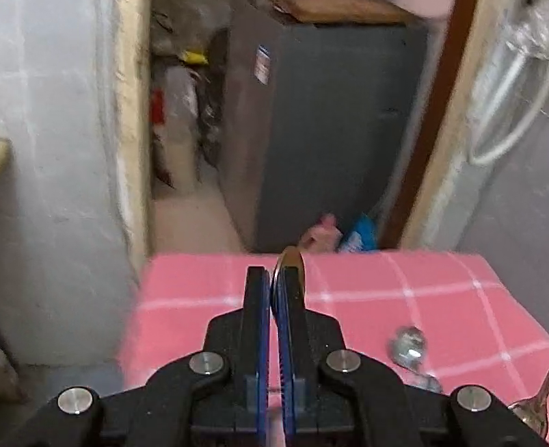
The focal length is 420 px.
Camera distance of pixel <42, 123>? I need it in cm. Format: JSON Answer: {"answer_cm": 63.5}
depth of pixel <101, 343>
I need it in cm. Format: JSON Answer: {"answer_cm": 105.8}
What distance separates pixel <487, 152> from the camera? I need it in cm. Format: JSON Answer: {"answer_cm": 84.2}
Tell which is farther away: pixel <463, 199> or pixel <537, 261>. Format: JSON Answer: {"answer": "pixel <463, 199>"}
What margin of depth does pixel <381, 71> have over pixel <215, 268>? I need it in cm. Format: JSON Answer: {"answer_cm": 66.9}
